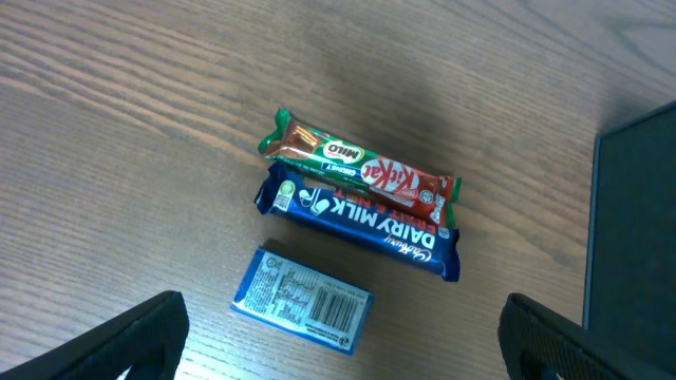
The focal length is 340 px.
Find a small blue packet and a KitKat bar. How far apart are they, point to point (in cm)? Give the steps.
Small blue packet: pixel (289, 296), depth: about 19.9 cm
KitKat bar: pixel (418, 193), depth: about 23.1 cm
Difference across the image: about 10.1 cm
Depth difference = 23.1 - 19.9 = 3.2 cm
Total distance = sqrt(difference across the image^2 + depth difference^2) = sqrt(10.1^2 + 3.2^2) = 10.6 cm
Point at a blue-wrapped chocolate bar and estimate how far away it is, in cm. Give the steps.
Location: (343, 214)
Opposite edges: (262, 184), (457, 255)
Apparent span = sqrt((457 - 262)^2 + (255 - 184)^2) = 208 px
Actual span: about 13.7 cm
Distance from the camera = focal length * actual span / apparent span = 340 * 13.7 / 208 = 22.4 cm
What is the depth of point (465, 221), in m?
0.254
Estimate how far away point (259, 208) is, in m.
0.216
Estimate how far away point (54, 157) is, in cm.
21.7
